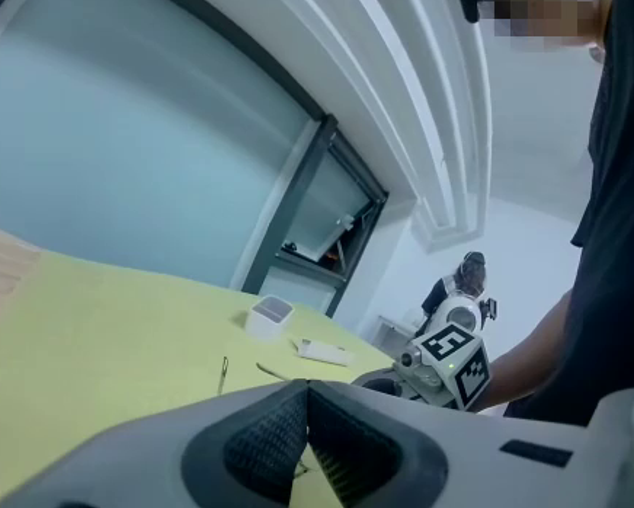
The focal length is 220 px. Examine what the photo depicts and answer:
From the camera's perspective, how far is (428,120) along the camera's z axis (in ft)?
3.925

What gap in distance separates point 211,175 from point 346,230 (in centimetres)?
128.7

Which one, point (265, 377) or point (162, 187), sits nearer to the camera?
point (265, 377)

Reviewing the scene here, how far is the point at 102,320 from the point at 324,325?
799 mm

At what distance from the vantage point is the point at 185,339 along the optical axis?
361 mm

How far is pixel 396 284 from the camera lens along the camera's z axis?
6.512 ft

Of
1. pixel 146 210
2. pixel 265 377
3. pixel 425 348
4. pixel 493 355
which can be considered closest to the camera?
pixel 425 348

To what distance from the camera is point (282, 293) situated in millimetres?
1495

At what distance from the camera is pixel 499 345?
170.9cm

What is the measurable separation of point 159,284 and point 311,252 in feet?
4.796

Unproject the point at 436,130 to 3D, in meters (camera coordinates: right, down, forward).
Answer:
(0.719, -0.746, 1.160)

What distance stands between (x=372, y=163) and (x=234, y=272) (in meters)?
1.202

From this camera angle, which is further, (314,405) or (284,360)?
(284,360)

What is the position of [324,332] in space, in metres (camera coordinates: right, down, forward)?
(0.033, 0.308, 0.826)

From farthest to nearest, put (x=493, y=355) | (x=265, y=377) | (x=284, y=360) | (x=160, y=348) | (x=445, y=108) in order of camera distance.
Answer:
(x=493, y=355), (x=445, y=108), (x=284, y=360), (x=265, y=377), (x=160, y=348)

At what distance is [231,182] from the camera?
1.012 metres

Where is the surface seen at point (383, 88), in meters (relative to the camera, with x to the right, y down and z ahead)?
(0.364, -0.899, 1.033)

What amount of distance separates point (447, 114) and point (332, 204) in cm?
99.6

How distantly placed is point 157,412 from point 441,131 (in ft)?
5.347

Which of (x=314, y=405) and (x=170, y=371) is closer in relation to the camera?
(x=314, y=405)

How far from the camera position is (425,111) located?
113.9 cm

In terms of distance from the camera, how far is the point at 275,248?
47.46 inches

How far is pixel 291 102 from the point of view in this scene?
108.4cm
